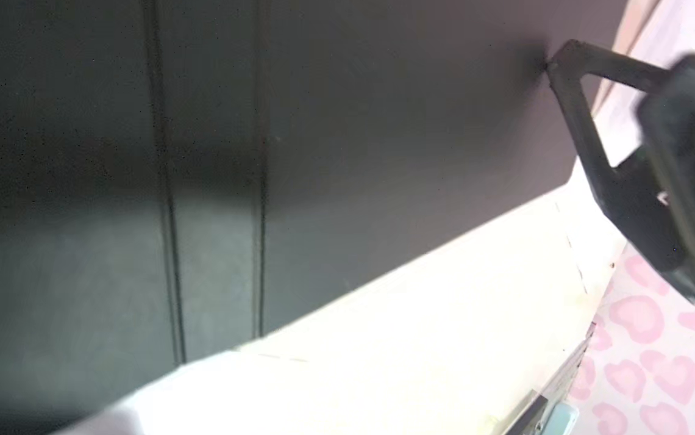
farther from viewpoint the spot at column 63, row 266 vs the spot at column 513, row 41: The spot at column 513, row 41
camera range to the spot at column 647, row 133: 93 millimeters
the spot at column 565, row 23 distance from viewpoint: 173 millimeters
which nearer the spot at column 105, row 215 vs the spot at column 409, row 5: The spot at column 105, row 215
